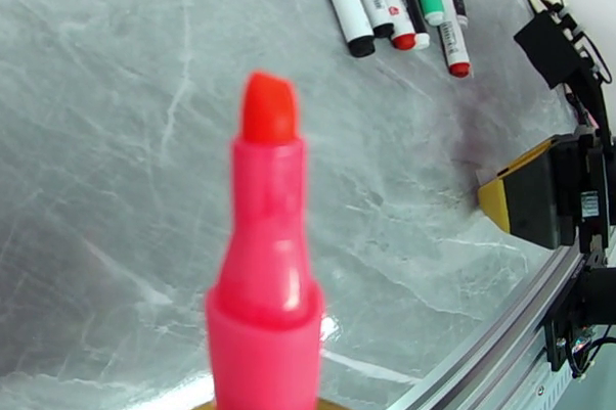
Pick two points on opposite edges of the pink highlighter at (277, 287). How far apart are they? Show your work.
True size ~ 1.2 cm
Opposite edges: (213, 287), (318, 287)
Size in the image = 318 - 213 = 105 px
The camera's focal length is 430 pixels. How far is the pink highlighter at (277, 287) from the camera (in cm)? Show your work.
Distance = focal length * true size / size in the image = 430 * 1.2 / 105 = 4.9 cm
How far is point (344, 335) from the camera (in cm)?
21.5
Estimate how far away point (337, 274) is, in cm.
21.6
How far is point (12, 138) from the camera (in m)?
0.15
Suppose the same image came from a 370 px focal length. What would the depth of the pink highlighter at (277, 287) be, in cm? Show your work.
Distance = focal length * true size / size in the image = 370 * 1.2 / 105 = 4.2 cm
